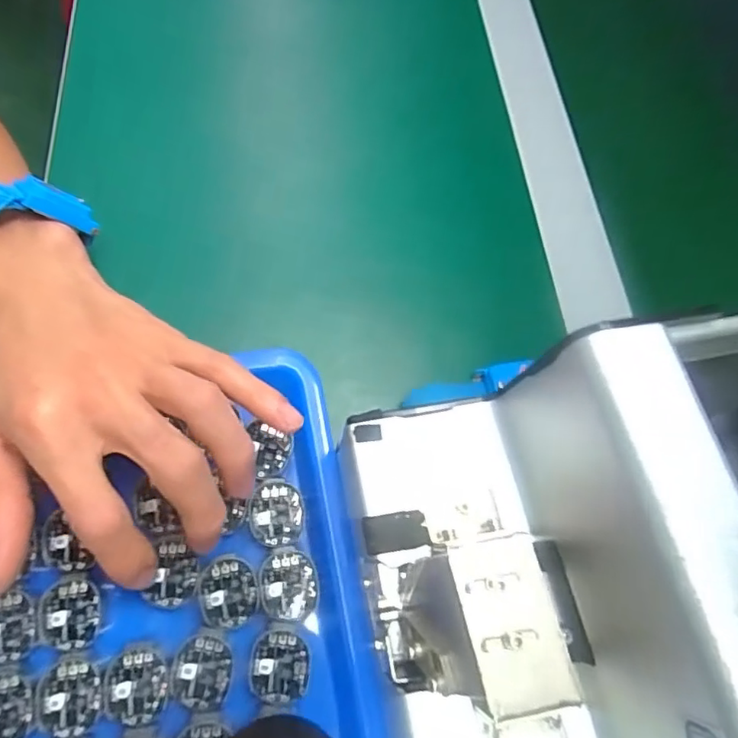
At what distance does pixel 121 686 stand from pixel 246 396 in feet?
0.411

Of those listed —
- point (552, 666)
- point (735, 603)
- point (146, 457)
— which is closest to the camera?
point (735, 603)

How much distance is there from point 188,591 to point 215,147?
44.6 cm

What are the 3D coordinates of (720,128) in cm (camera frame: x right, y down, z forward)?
(89.7, -63.0, 149.4)

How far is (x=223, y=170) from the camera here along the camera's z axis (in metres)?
0.551

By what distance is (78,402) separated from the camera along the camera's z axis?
18.7cm

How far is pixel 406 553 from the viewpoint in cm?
18.9

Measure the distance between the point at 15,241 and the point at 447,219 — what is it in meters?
0.430

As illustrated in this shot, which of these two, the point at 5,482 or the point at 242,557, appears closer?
the point at 5,482

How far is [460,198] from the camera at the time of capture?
54.8 cm

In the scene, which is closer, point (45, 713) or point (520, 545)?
point (520, 545)

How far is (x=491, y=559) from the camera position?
0.566 feet

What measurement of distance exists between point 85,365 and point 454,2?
38.9 centimetres

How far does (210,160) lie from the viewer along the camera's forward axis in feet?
1.779

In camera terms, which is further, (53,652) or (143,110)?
(143,110)

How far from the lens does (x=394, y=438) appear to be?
20.0 cm

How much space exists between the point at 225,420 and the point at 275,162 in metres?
0.431

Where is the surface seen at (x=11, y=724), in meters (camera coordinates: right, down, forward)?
(-0.138, 0.136, 0.211)

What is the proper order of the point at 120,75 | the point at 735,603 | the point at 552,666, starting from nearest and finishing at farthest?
the point at 735,603 → the point at 552,666 → the point at 120,75

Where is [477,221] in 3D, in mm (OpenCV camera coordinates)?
(106, -150, 558)

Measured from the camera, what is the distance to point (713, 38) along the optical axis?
1.390 m

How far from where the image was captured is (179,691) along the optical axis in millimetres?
225

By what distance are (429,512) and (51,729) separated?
0.170 meters
